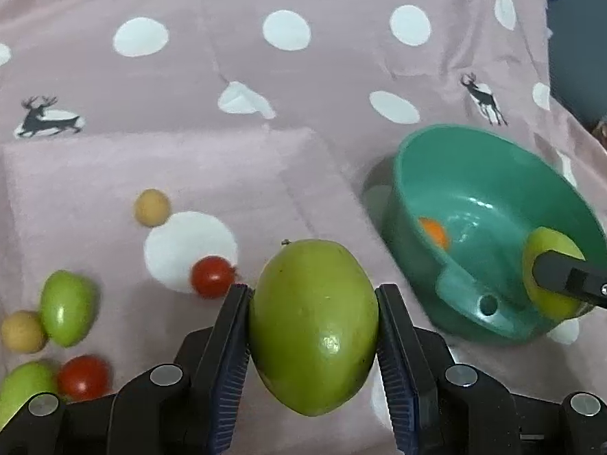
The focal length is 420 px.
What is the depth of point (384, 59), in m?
0.594
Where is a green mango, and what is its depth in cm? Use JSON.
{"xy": [31, 378], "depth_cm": 16.5}
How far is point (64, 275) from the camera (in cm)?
21.5
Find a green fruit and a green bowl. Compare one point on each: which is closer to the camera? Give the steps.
Green fruit: pixel (313, 307), depth ~ 9.6 cm
Green bowl: pixel (488, 190), depth ~ 40.0 cm
Comparison: 9.6 < 40.0
Closer: green fruit
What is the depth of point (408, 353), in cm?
8.6
